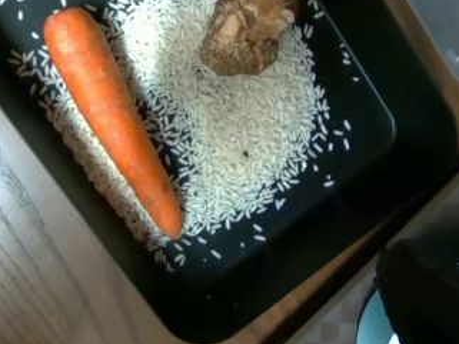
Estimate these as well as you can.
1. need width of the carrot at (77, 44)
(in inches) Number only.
1
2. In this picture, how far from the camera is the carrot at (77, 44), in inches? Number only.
9
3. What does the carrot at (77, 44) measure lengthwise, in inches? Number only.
5
